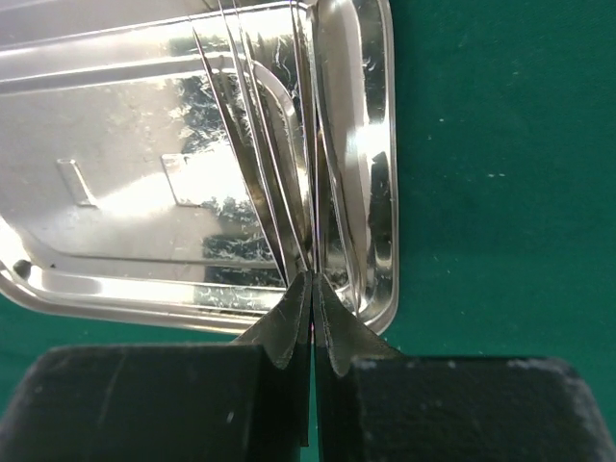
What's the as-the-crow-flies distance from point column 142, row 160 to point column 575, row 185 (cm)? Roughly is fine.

17 cm

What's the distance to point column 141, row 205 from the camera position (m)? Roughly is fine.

0.18 m

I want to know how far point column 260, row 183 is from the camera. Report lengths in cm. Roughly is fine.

15 cm

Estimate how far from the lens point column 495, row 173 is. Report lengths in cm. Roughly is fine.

13 cm

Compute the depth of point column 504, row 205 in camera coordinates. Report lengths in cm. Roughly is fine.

14 cm

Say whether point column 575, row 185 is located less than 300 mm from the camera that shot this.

yes

